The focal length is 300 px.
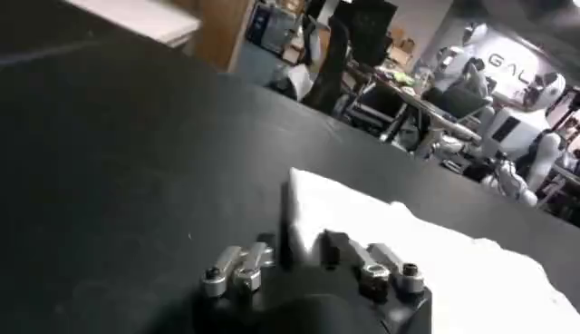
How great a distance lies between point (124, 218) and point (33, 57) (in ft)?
0.815

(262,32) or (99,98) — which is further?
(262,32)

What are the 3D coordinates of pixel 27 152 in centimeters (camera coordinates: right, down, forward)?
(-18.1, -1.1, 20.6)

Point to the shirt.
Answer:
[462, 277]

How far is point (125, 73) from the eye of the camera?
0.369 meters

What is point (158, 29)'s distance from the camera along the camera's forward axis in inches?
25.88

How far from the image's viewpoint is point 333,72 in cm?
166.3

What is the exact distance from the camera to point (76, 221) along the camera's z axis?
0.178 metres

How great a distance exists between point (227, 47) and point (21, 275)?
3.203ft

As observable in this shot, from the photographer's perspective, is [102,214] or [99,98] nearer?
[102,214]

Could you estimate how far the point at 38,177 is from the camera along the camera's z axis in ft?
0.633

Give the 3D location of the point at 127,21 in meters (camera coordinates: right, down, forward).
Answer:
(-0.328, -0.297, 0.606)

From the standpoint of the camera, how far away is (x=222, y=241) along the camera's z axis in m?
0.211

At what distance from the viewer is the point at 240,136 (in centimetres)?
35.7

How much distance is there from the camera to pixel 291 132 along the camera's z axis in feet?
1.413

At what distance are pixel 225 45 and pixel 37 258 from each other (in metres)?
0.974

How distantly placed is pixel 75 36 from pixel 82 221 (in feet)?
1.126

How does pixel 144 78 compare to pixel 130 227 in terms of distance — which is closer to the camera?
pixel 130 227
